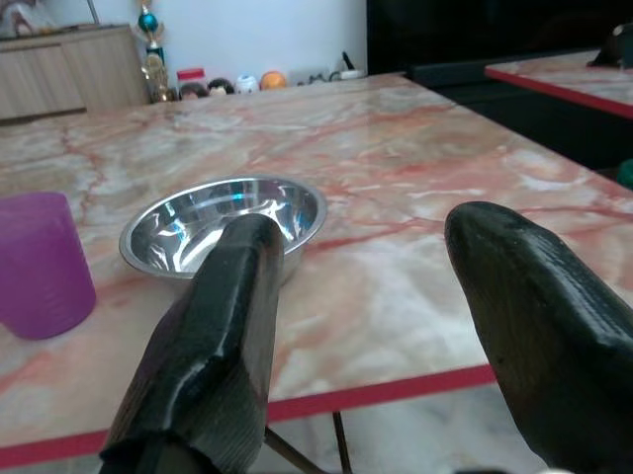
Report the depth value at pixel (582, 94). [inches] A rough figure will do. 27 in
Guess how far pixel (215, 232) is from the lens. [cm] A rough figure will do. 33 cm
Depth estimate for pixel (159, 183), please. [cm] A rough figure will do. 48 cm
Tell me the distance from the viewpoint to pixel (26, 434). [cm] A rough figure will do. 20 cm
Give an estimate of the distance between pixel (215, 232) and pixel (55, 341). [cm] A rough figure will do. 13 cm
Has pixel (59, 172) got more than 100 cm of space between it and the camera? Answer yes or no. no
